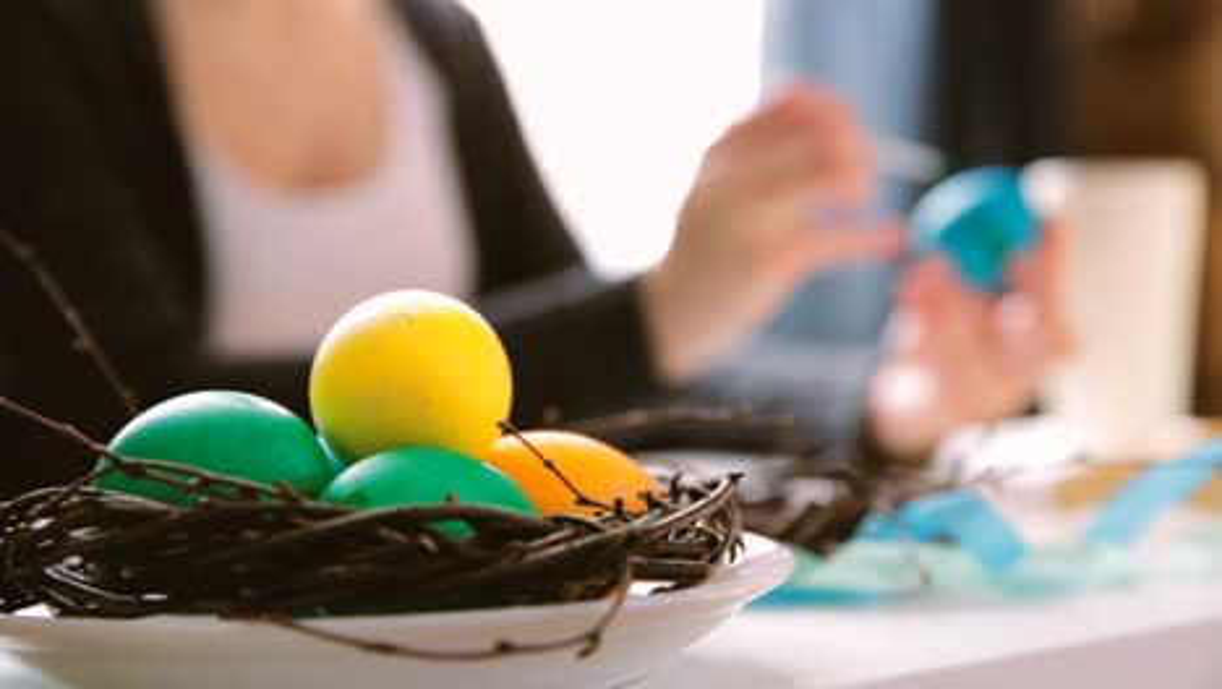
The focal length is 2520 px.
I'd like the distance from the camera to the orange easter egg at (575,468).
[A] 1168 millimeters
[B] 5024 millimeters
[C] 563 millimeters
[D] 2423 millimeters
C
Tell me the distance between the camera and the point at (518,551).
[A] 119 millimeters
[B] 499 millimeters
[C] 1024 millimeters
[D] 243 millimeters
B
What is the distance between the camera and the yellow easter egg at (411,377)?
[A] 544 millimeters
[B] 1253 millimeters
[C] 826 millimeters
A
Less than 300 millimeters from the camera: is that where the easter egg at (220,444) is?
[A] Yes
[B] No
B
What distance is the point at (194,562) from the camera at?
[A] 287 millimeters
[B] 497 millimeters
B
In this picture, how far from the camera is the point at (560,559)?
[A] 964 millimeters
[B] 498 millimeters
B
